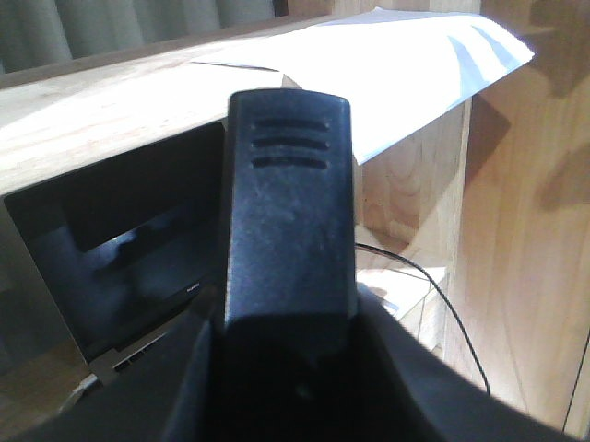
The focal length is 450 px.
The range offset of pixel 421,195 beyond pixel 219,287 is 573 millimeters.
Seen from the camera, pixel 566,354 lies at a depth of 729 millimeters.
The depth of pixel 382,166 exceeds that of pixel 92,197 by 163 millimeters.
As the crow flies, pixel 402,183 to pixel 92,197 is 426 millimeters.
